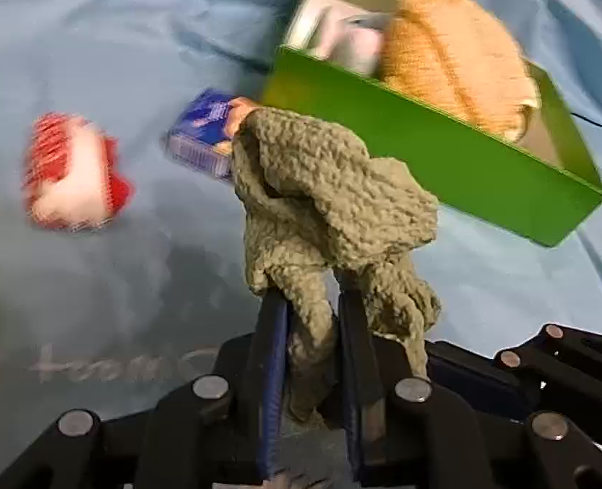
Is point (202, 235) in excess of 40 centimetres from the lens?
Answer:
No
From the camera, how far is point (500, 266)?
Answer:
29.6 centimetres
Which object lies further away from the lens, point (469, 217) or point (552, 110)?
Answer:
Point (552, 110)
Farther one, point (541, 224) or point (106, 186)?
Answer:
Point (541, 224)
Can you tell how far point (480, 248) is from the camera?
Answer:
30.0 centimetres
